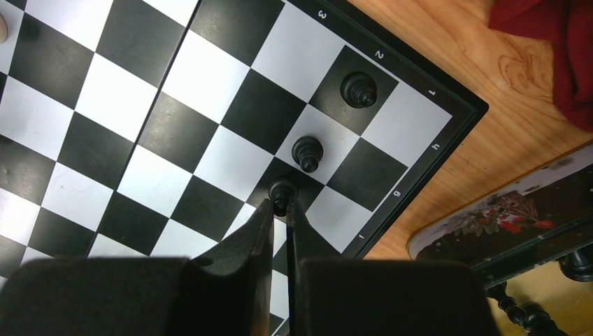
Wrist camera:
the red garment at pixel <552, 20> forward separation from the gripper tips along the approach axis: 5.7 cm
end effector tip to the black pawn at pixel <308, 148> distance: 3.1 cm
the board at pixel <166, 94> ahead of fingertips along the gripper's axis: 3.8 cm
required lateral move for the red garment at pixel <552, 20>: right
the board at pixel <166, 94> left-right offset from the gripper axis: left by 5.6 cm
